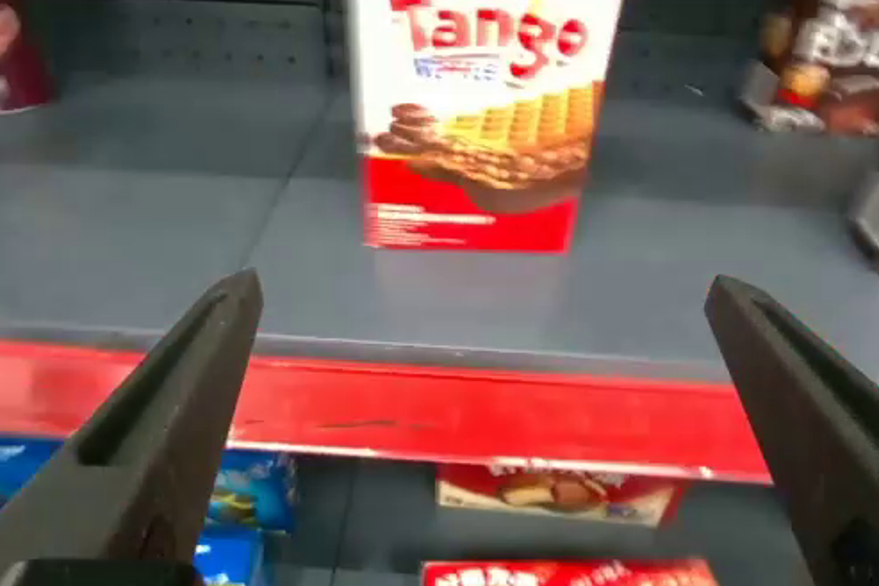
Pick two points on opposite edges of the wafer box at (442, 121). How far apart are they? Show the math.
Actual size ≈ 10.3 cm
Edge pixels: (355, 121), (598, 121)
Apparent size = 598 − 355 = 243 px
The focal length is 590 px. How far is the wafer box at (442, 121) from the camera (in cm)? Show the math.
Depth = focal length × actual size / apparent size = 590 × 10.3 / 243 = 25.0 cm
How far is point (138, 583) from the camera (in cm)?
6.1
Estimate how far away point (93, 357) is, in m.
0.24
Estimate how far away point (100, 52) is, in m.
0.46
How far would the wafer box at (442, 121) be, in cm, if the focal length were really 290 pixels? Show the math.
Depth = focal length × actual size / apparent size = 290 × 10.3 / 243 = 12.3 cm
